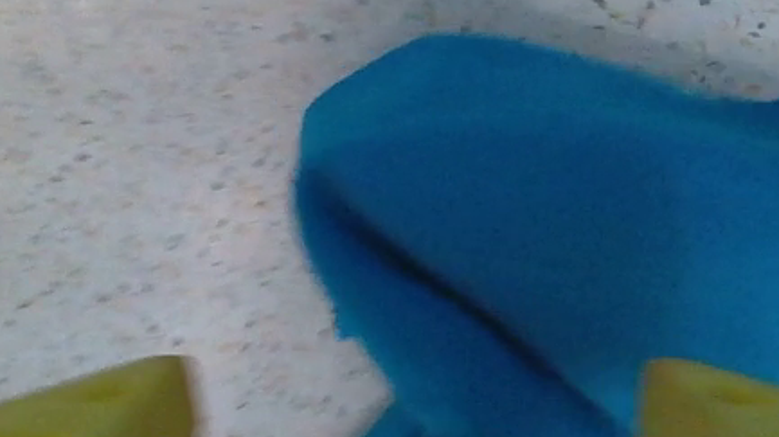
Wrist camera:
> How far forward, along the gripper's axis, is the cloth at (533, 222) from the tips of the jaws?
~6.4 centimetres.
> Which direction, left or right, aligns the end effector with the cloth?
Right.
